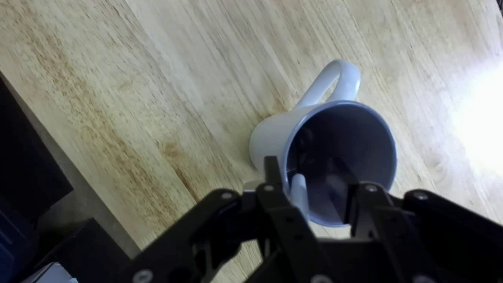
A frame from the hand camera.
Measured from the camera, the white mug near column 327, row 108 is 0.185 m away.
